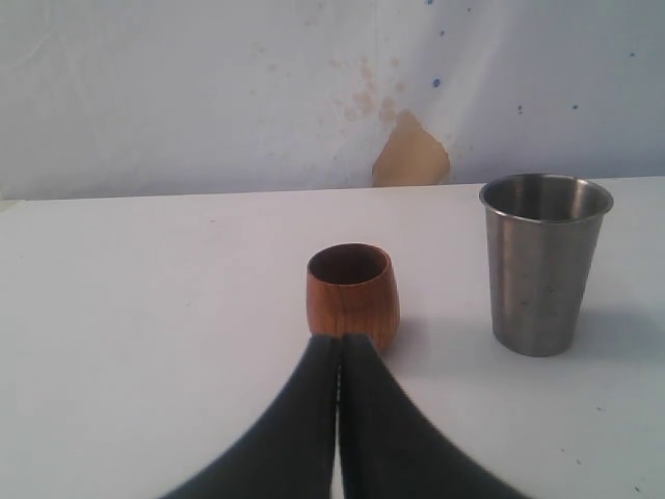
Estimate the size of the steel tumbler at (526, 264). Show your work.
Actual size ≈ 14.1 cm
Opposite edges: (503, 344), (553, 176)
Apparent size = √((553 − 503)² + (344 − 176)²) = 175 px
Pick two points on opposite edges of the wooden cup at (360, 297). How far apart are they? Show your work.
Actual size ≈ 7.3 cm
Opposite edges: (307, 297), (398, 297)
Apparent size = 398 − 307 = 91 px
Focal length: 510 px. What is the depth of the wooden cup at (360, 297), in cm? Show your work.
Distance = focal length × actual size ÷ apparent size = 510 × 7.3 ÷ 91 = 40.9 cm
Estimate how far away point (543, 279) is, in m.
0.359
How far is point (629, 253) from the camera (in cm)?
52.4
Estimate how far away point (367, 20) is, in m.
0.687
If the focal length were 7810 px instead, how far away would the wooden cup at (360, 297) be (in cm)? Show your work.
Distance = focal length × actual size ÷ apparent size = 7810 × 7.3 ÷ 91 = 626.5 cm
